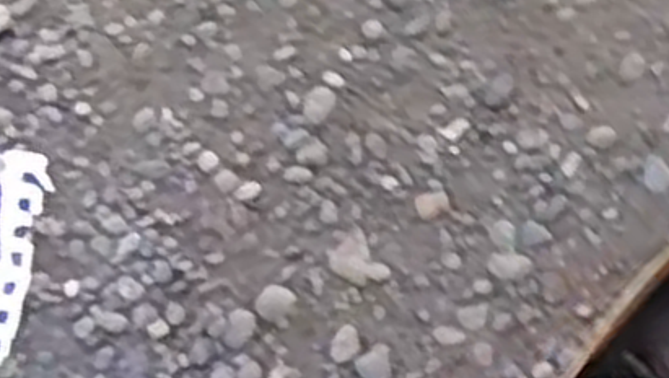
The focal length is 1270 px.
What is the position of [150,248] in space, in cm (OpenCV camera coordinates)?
(-8.0, 2.6, 55.9)

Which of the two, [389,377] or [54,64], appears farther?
[54,64]

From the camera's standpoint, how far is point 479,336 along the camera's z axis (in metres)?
0.535

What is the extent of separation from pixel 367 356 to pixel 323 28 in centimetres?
15.8

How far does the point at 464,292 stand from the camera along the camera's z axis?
21.36 inches

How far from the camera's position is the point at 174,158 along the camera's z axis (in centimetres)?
57.3

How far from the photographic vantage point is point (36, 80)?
59.5 centimetres

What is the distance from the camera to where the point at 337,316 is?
1.780 feet

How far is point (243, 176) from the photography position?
56.9cm

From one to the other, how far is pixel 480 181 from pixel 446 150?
0.83 inches

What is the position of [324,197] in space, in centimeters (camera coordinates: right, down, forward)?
(-0.4, 0.4, 56.3)

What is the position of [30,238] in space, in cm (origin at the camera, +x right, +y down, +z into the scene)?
(-13.2, 2.2, 56.4)

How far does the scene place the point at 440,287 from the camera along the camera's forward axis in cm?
54.4

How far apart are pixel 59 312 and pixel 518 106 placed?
0.221 metres

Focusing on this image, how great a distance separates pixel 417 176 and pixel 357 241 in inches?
1.58

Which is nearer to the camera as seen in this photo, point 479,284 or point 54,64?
point 479,284

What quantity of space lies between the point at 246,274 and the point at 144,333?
0.164 ft

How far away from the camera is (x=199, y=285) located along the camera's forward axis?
0.552m

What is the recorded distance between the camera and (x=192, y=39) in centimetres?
59.8

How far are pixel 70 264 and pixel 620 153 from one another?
247mm
